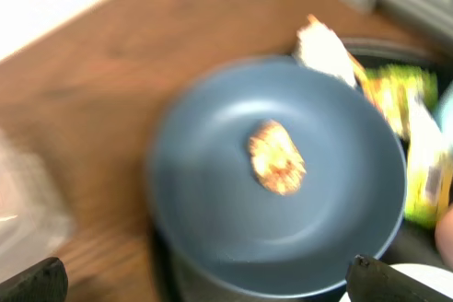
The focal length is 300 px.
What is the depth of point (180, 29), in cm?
37.5
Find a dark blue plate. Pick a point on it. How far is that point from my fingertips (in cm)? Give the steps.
Where the fingertips would meet: at (204, 271), depth ≈ 9.5 cm
Dark blue plate: at (273, 244), depth ≈ 25.7 cm
Forward = object depth − fingertip depth = 25.7 − 9.5 = 16.2 cm
Right of the fingertips ≈ 5.8 cm
Down from the fingertips ≈ 3.4 cm
Straight-line distance = √(forward² + right² + down²) = √(16.2² + 5.8² + 3.4²) = 17.5 cm
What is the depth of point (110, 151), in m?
0.320
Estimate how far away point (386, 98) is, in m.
0.250
